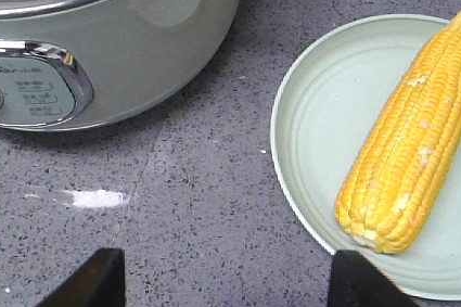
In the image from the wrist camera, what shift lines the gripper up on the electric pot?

10.7 centimeters to the left / 2.9 centimeters up

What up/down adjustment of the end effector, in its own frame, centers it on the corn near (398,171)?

5.1 centimeters down

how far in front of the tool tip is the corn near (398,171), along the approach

18.5 centimeters

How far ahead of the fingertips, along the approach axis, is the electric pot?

16.1 centimeters

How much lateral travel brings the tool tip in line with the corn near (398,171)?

9.8 centimeters to the right

